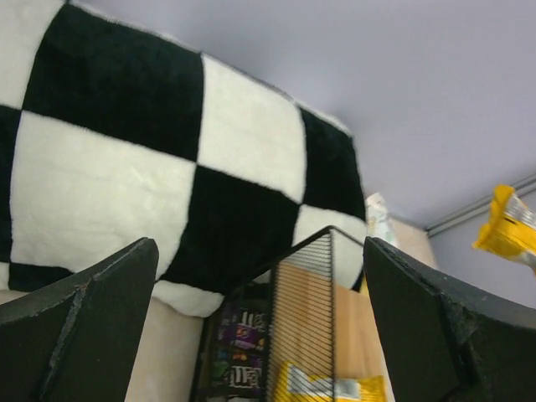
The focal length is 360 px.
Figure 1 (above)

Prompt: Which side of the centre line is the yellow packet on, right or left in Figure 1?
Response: Right

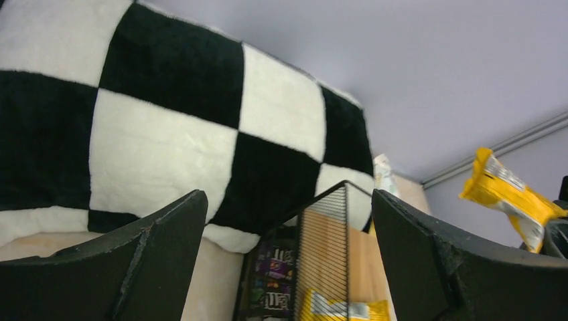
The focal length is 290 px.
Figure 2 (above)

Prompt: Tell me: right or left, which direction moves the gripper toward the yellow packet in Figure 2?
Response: Right

